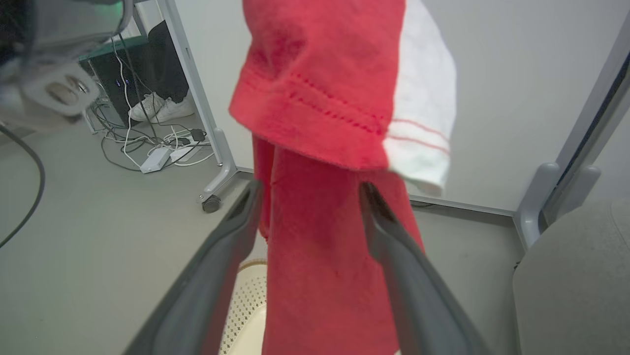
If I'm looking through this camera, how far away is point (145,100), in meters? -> 1.543 m
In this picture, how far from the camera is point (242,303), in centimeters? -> 50.4 cm
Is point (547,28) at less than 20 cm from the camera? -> no
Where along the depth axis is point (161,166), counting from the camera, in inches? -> 44.9 in
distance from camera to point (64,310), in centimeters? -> 59.9 cm
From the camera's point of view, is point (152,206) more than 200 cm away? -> no
